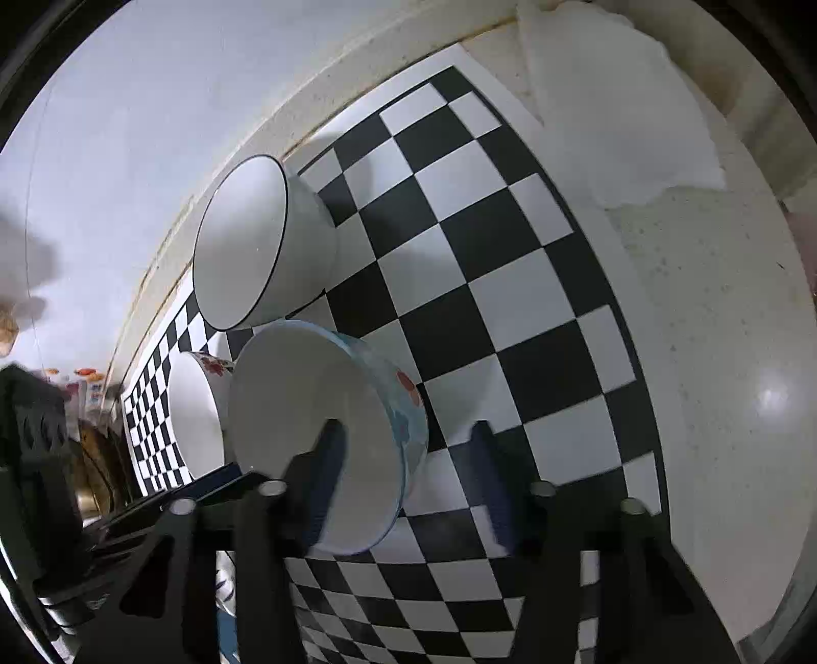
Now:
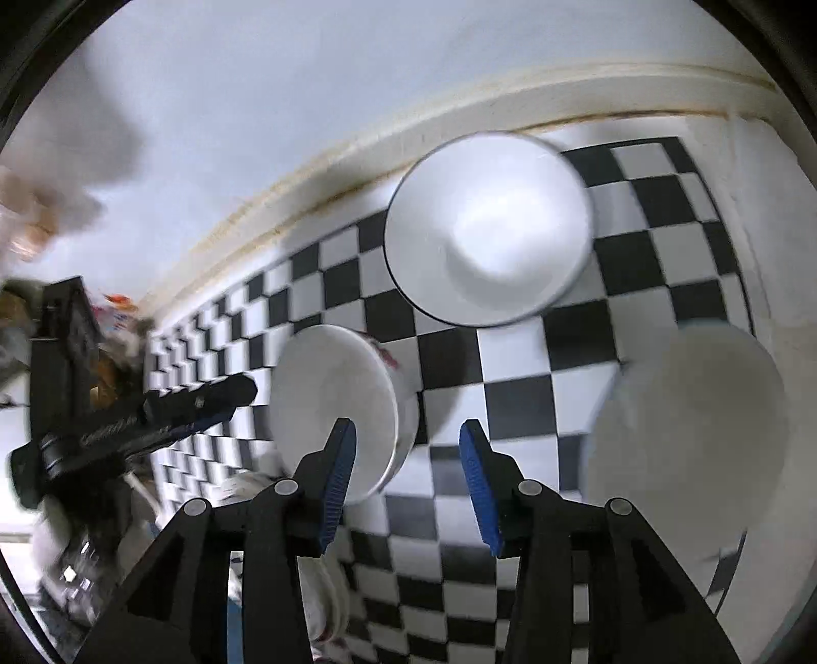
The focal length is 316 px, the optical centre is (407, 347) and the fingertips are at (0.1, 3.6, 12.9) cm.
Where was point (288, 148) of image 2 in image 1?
[148, 223]
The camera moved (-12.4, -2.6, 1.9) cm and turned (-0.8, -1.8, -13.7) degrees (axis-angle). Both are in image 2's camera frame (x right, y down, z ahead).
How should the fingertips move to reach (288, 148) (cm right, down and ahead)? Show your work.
In image 1: (148, 223)
Lens distortion: too large to triangulate
Estimated depth ≈ 22.3 cm
Right of the camera ≈ -10.5 cm
Down from the camera ≈ -17.5 cm
From the fingertips = (right, down, depth) - fingertips = (-10.5, -17.5, 22.3) - (0.1, 3.6, 12.9) = (-10.6, -21.1, 9.4) cm
Would the fingertips close on that exact spot? no
